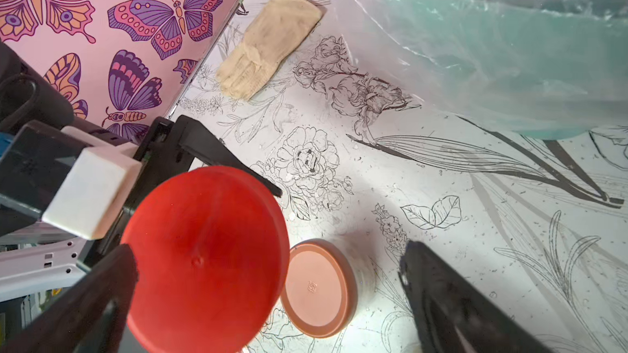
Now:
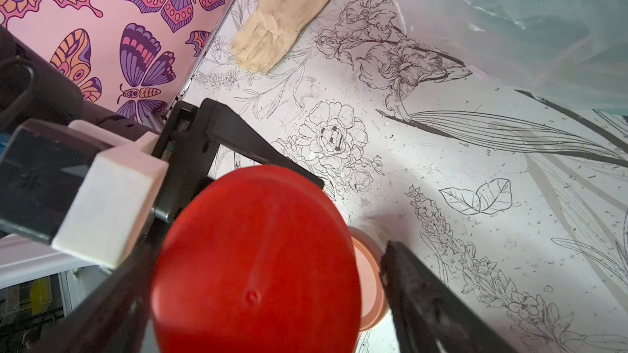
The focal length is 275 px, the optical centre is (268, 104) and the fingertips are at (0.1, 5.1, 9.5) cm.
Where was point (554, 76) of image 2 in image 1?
[467, 101]
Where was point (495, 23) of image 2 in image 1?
[418, 60]
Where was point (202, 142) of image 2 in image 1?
[176, 153]
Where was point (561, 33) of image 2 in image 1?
[460, 68]
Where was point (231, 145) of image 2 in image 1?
[201, 156]
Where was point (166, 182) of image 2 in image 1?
[140, 183]
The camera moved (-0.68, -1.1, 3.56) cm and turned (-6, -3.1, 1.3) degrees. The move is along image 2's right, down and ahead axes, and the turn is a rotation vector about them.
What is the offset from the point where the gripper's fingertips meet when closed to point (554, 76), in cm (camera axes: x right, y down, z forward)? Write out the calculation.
Same point in image 1: (467, 101)
Lens distortion: small
Without the rotation = (467, 101) rotated by (6, 3.1, -1.3) degrees = (492, 66)
Disparity in x = 492 - 554 = -62 px
Pixels from centre = 492 - 268 = 224 px
Depth = (focal length · move right - pixels from centre · move ahead) / disparity = (275 · (-0.68) - 224 · 3.56) / (-62) = (-187 - 797.44) / (-62) = -984.44 / (-62) = 15.9 cm
Right of the camera = (x - centre x) · depth / focal length = (554 - 268) · 15.9 / 275 = 16.5 cm
Down from the camera = (y - centre y) · depth / focal length = (76 - 104) · 15.9 / 275 = -1.6 cm
Offset = (right, down, depth) - fingertips = (16.5, -1.6, 15.9) - (0.1, 5.1, 9.5) = (16.4, -6.7, 6.4) cm
Would closing now pinch that exact spot? no
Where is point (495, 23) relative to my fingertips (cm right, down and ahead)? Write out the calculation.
Same point in image 1: (418, 60)
Lens distortion: small
Without the rotation = (418, 60) rotated by (6, 3.1, -1.3) degrees = (440, 24)
Disparity in x = 440 - 495 = -55 px
Pixels from centre = 440 - 268 = 172 px
Depth = (focal length · move right - pixels from centre · move ahead) / disparity = (275 · (-0.68) - 172 · 3.56) / (-55) = (-187 - 612.32) / (-55) = -799.32 / (-55) = 14.5 cm
Right of the camera ≈ 12.0 cm
Down from the camera ≈ -4.0 cm
Offset = (right, down, depth) - fingertips = (12.0, -4.0, 14.5) - (0.1, 5.1, 9.5) = (11.9, -9.1, 5.0) cm
Would closing now pinch that exact spot? no
